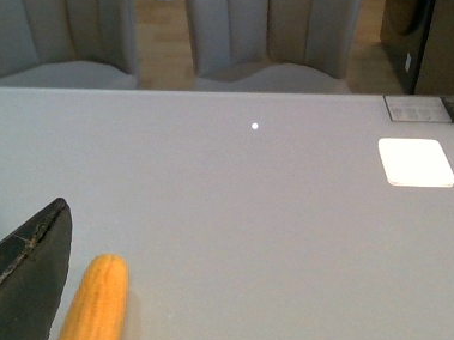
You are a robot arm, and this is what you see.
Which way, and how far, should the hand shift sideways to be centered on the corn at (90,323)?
121 millimeters left to line up with the corn at (90,323).
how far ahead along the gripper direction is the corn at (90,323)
The corn at (90,323) is 173 millimeters ahead.
